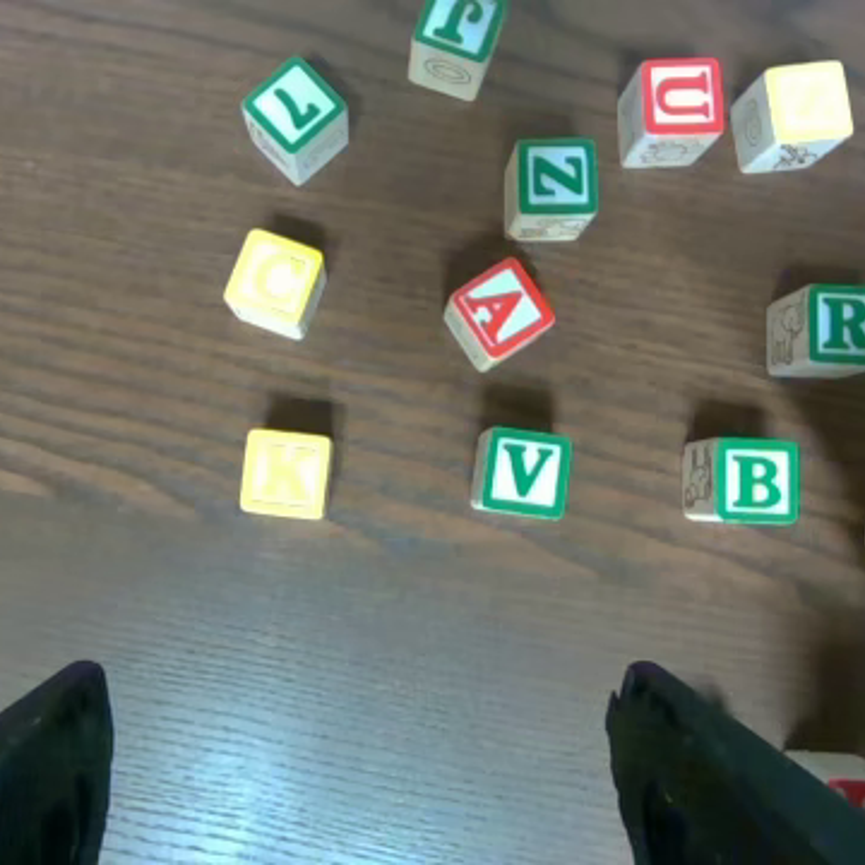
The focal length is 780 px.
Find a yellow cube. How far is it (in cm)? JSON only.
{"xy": [277, 287], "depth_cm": 28.9}
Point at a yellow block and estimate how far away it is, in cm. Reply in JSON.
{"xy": [287, 464], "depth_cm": 28.3}
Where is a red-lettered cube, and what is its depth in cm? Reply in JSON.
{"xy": [500, 315], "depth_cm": 28.7}
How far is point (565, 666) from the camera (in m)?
0.305
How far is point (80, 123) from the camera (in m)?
0.326
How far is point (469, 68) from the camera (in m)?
0.302
